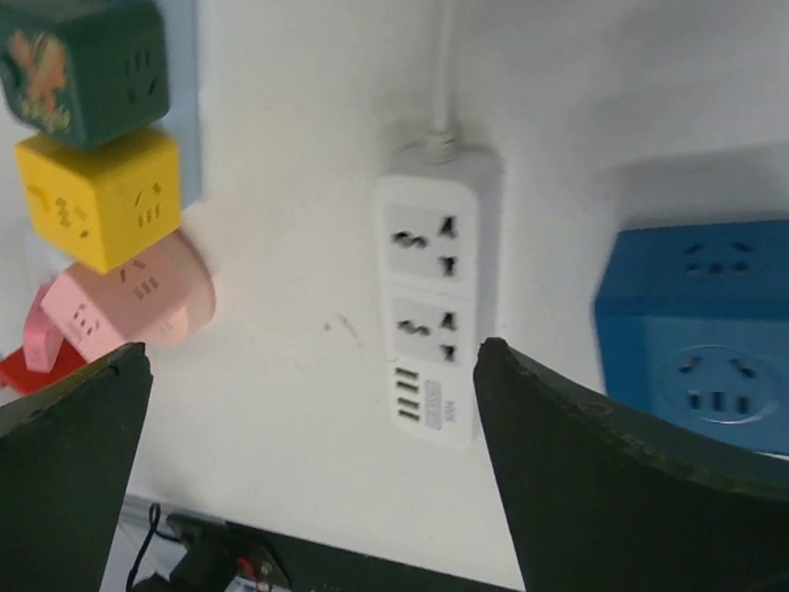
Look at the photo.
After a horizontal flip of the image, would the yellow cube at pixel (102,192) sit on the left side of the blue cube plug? no
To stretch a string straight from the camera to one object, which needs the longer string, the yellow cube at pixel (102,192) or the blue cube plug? the yellow cube
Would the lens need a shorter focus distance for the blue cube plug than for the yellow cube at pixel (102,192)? yes
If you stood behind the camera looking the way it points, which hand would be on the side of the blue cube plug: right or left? right
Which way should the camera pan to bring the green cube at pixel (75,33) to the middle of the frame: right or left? left
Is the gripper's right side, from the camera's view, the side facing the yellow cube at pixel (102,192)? no
